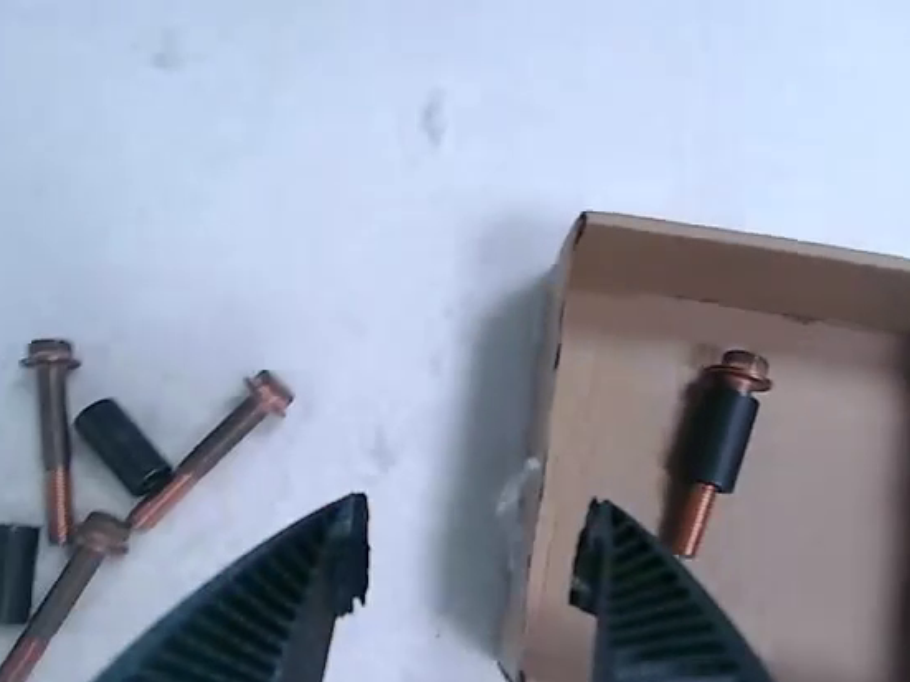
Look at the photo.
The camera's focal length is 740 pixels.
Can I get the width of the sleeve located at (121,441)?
It's about 1.6 cm across.

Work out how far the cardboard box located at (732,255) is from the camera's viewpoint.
23.4 cm or so.

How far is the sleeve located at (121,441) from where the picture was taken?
Its depth is about 25.6 cm.

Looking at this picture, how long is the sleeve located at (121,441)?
close to 3.6 cm

